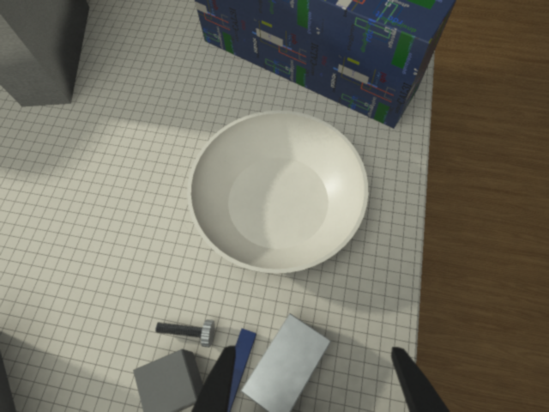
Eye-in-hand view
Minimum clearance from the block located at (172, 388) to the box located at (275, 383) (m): 0.026
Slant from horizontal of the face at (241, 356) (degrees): 1
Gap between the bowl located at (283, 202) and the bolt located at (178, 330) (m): 0.045
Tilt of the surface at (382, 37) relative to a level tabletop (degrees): 90
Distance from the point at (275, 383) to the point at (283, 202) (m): 0.138
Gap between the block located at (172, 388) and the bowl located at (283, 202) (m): 0.065
